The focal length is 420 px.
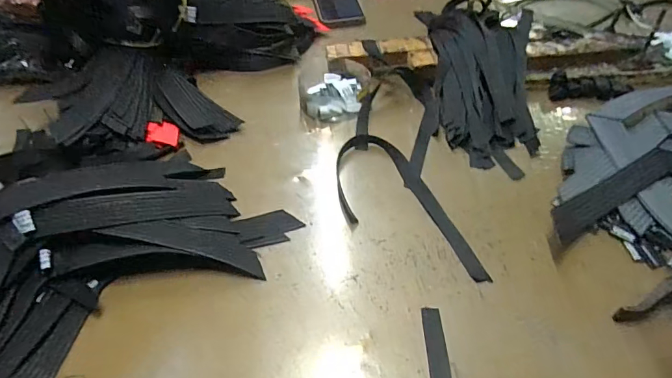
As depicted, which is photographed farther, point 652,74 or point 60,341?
point 652,74

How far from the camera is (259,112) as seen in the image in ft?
1.898

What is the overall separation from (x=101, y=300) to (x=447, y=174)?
386 millimetres

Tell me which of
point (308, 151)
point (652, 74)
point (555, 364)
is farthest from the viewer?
point (652, 74)

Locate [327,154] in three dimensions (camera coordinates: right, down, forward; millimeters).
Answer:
(-11, -43, 519)

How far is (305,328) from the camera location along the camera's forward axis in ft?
1.227

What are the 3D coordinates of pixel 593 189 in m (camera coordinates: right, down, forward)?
(0.283, 0.000, 0.457)

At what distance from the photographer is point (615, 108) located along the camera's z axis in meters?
0.548

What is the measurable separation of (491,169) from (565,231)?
0.108 metres

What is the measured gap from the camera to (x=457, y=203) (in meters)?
0.459

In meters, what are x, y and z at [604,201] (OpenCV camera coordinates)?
(0.289, 0.013, 0.448)

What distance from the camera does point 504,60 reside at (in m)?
0.581

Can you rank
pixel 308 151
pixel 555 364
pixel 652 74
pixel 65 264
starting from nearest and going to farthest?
pixel 555 364 → pixel 65 264 → pixel 308 151 → pixel 652 74

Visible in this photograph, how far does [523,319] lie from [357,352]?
15.3cm

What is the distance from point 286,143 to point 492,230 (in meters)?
0.272

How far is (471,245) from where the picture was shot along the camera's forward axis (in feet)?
1.400

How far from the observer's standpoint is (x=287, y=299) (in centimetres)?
39.3

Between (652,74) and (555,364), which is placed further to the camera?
(652,74)

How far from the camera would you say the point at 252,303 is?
0.392 m

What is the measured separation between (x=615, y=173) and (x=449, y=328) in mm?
277

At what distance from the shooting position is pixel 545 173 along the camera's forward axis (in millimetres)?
483

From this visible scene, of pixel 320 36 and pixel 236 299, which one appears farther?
pixel 320 36

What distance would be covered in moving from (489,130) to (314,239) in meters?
0.267
